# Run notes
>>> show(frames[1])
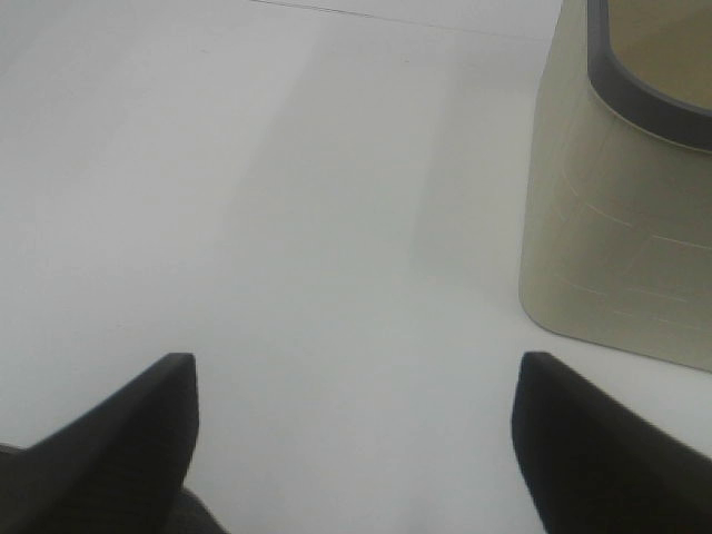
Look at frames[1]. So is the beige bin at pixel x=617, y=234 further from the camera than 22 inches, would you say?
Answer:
No
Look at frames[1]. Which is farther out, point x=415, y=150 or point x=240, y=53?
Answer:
Point x=240, y=53
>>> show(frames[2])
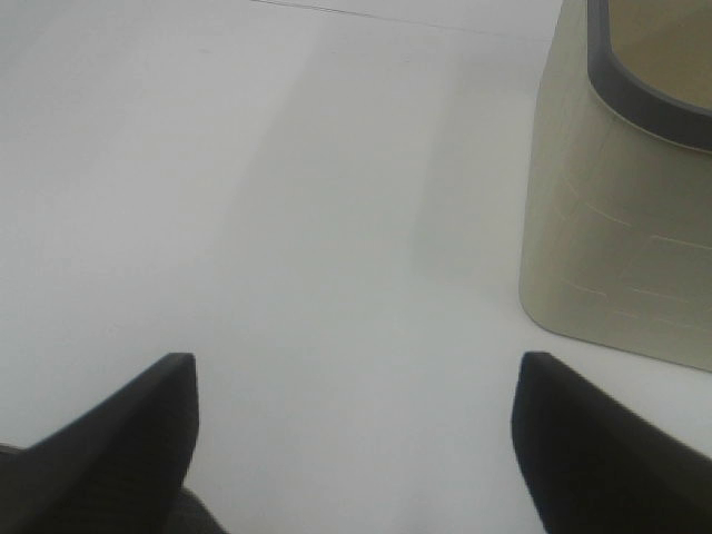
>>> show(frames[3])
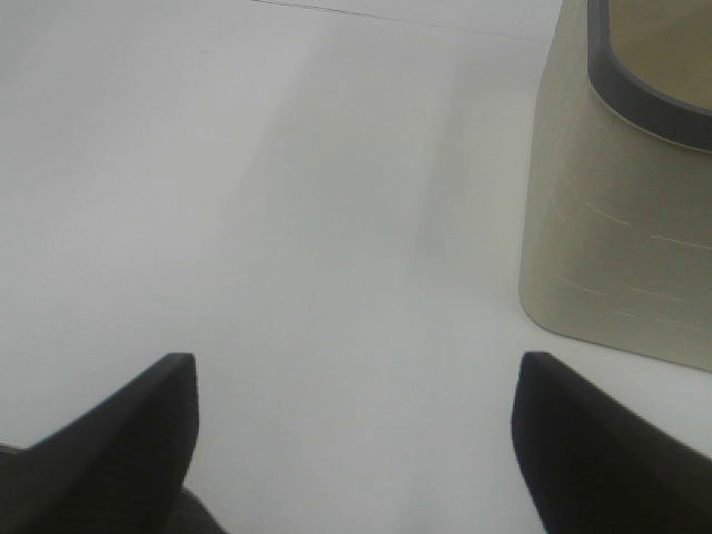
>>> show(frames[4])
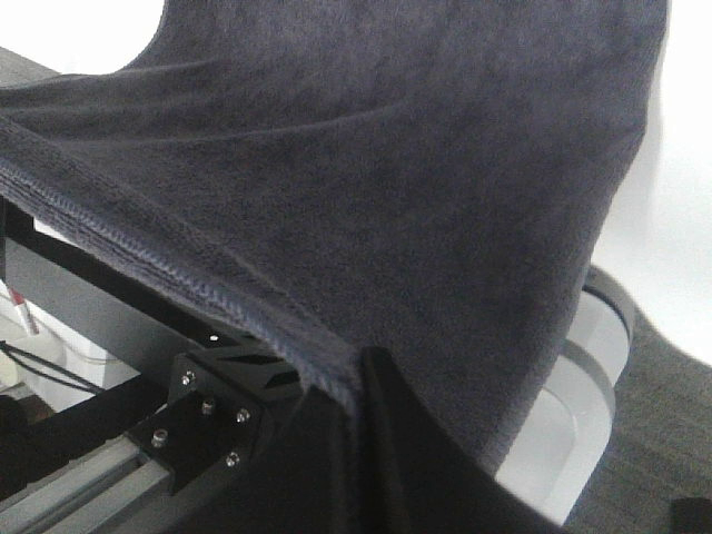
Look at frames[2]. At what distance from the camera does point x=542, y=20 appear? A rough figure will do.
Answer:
Roughly 28 inches
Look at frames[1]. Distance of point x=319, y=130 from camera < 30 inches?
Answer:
Yes
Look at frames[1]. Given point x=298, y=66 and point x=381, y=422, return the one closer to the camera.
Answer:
Point x=381, y=422
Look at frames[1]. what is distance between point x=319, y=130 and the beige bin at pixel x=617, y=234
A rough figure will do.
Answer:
Roughly 12 inches
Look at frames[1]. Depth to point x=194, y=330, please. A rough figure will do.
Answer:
Roughly 16 inches
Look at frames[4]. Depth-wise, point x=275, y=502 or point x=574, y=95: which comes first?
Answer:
Point x=275, y=502
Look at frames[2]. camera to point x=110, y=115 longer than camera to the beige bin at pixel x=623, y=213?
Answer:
Yes
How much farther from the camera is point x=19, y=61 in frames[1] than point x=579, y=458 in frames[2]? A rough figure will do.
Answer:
19 inches
